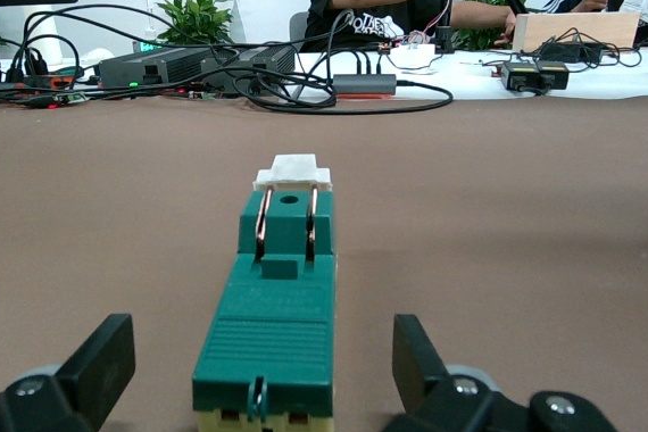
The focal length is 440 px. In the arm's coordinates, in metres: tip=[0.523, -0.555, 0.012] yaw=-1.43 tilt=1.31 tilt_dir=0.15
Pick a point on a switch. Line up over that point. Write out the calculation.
Switch: at (271, 324)
Spot straight below the gripper: (272, 344)
Offset right in the image: about 0.000 m
Offset up in the image: about -0.006 m (measured parallel to the ground, though from here the point appears above the landing spot)
Image right, in the arm's axes = (cos(yaw), sin(yaw)) = (cos(-1.43), sin(-1.43)) = (0.140, -0.990)
Image up, in the arm's axes = (-sin(yaw), cos(yaw)) = (0.990, 0.140)
Move = offset right * image right + offset up * image up = 0.000 * (0.140, -0.990) + (-0.006) * (0.990, 0.140) = (-0.006, -0.001) m
Goal = tip + move = (0.523, -0.555) + (-0.006, -0.001) = (0.517, -0.556) m
Length of the move = sqrt((-0.006)^2 + (-0.001)^2) = 0.006 m
Already lined up (within 0.02 m)? 0.006 < 0.02, so yes
